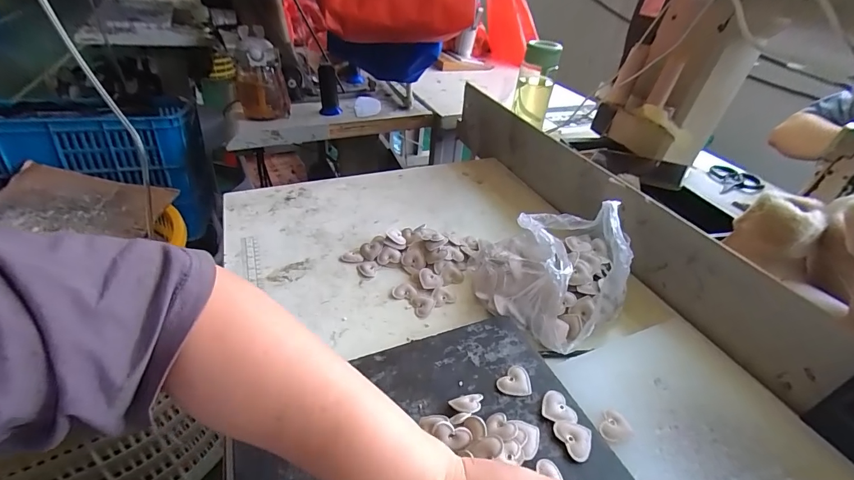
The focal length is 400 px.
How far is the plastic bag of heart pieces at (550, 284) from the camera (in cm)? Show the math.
Edge pixels: (470, 273), (630, 273)
Actual size ≈ 18.6 cm
Size in pixels = 630 - 470 = 160 px
Distance = focal length × actual size / size in pixels = 400 × 18.6 / 160 = 46.5 cm
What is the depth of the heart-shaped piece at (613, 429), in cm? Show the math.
Edge pixels: (615, 410), (615, 443)
Actual size ≈ 3.0 cm
Size in pixels = 443 - 410 = 33 px
Distance = focal length × actual size / size in pixels = 400 × 3.0 / 33 = 36.4 cm
